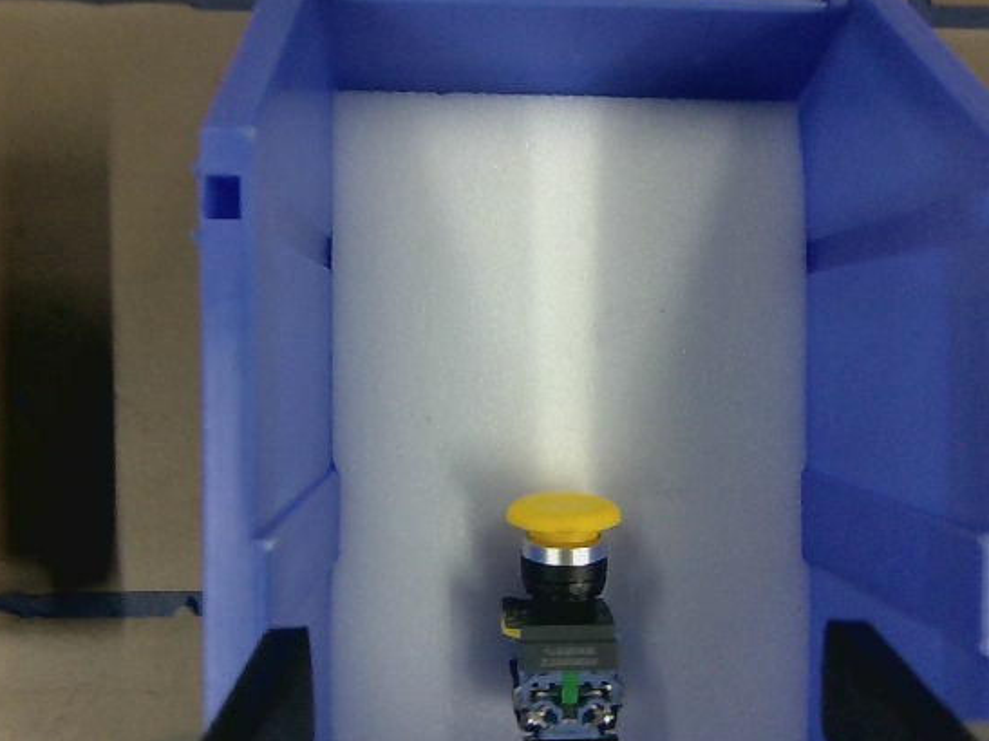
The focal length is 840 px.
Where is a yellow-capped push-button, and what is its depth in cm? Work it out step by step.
Pixel: (563, 521)
Endpoints: (507, 519), (621, 519)
Apparent size = 621 - 507 = 114 px
Actual size ≈ 3.8 cm
Distance = focal length · actual size / apparent size = 840 · 3.8 / 114 = 28.0 cm
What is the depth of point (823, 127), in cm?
29.8
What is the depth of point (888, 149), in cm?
25.9
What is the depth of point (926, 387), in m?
0.240
